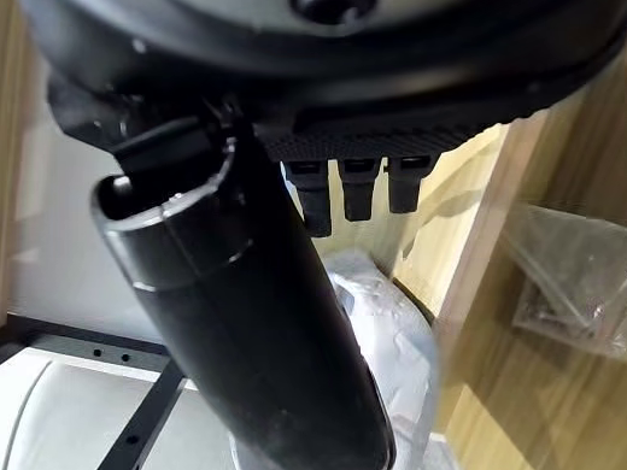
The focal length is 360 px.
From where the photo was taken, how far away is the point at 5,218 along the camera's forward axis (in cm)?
40.2

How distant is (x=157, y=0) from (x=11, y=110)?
0.454m

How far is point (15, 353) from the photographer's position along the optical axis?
1.342 ft

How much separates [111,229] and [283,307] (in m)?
0.034

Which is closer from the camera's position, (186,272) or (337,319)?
(186,272)

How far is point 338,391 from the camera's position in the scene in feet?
0.285

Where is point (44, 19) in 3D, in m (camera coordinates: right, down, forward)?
(-0.034, -0.027, 0.047)

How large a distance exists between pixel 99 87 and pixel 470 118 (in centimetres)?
5.7

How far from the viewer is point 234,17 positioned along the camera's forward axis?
0.145 feet

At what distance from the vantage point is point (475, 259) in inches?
6.68

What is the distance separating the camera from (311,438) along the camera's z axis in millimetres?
89

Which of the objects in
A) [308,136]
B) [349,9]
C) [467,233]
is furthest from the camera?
[467,233]

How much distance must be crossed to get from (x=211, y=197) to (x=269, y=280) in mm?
20

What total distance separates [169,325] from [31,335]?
49.9cm

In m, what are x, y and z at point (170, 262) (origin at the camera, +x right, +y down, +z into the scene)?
(-0.024, 0.005, 0.062)

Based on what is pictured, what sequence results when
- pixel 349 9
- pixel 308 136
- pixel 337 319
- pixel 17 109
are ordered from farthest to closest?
pixel 17 109, pixel 337 319, pixel 308 136, pixel 349 9

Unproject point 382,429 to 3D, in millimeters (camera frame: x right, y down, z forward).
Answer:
(20, 57, 103)

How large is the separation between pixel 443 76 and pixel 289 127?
2.5 centimetres

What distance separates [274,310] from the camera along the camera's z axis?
2.84 inches

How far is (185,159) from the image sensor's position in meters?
0.062

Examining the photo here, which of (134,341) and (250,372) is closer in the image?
(250,372)

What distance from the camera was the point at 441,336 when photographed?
0.575 ft

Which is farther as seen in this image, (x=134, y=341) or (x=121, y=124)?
(x=134, y=341)
